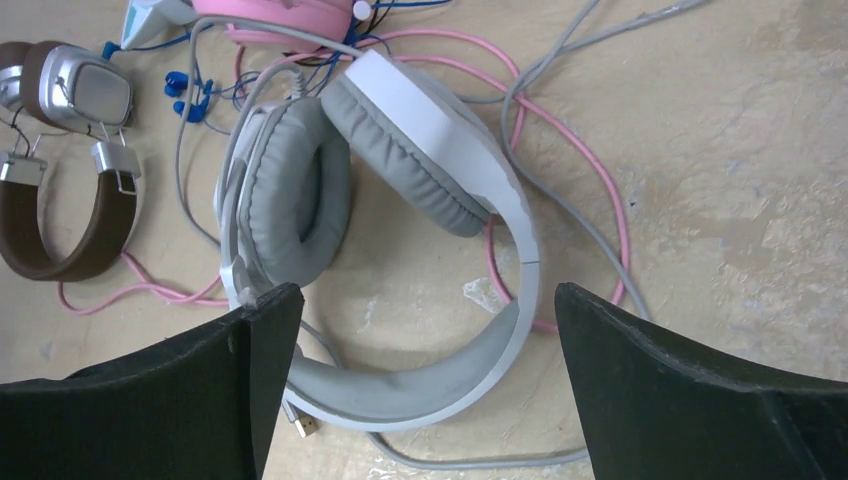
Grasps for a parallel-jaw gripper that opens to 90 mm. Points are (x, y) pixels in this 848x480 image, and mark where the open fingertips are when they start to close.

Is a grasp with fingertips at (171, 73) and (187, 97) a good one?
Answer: Yes

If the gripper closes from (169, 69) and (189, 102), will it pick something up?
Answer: Yes

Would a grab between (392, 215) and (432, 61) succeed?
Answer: Yes

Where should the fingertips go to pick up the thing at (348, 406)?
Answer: [[399, 222], [425, 62]]

